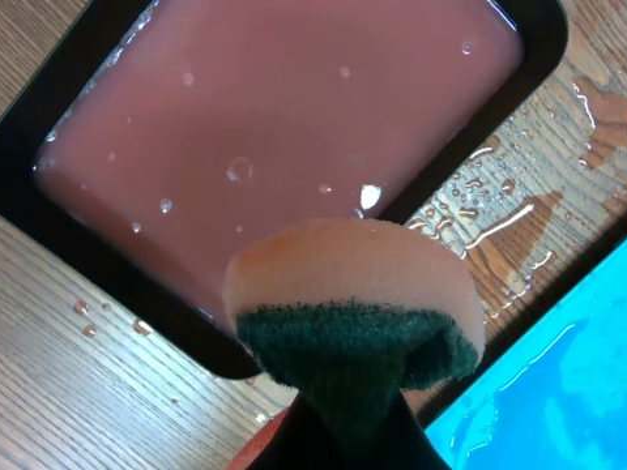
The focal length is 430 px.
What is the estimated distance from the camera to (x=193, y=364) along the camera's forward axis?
0.963 ft

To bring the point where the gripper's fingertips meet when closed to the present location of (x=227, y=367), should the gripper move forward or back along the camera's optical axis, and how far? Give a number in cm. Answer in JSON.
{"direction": "forward", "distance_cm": 15.8}

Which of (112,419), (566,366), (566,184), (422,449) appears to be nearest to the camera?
(422,449)

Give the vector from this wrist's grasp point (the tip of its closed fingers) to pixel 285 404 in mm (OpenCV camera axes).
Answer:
(-26, 84, 203)

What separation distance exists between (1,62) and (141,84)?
0.081 m

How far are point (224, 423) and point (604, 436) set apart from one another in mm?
278

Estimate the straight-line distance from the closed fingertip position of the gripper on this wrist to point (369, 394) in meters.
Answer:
0.026

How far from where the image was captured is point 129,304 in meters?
0.243

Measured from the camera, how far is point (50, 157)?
0.845 feet

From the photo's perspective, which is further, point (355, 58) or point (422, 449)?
point (355, 58)

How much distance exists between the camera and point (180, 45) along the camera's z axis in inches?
9.52

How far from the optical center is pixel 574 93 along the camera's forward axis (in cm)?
24.4

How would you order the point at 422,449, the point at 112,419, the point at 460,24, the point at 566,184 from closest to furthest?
the point at 422,449
the point at 460,24
the point at 566,184
the point at 112,419

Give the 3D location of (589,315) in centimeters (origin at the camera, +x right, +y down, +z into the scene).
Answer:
(18.8, 5.5, 27.2)

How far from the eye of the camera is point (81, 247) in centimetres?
25.1

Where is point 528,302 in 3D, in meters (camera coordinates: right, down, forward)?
(0.146, 0.046, 0.275)

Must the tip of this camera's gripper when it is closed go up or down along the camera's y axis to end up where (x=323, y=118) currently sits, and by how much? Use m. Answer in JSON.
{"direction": "up", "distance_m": 0.102}

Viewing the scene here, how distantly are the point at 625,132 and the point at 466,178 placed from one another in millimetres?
103

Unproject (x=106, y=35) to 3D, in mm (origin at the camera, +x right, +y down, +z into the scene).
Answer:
(-108, -104, 230)

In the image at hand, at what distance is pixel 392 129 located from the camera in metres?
0.247

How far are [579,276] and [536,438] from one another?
0.125m

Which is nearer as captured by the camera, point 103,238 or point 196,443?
point 103,238

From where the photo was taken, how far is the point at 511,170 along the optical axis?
0.256 meters

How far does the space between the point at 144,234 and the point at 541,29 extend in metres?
0.252

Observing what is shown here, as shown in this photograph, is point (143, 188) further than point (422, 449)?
Yes

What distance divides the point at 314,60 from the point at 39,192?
0.579 ft

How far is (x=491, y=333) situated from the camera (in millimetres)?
281
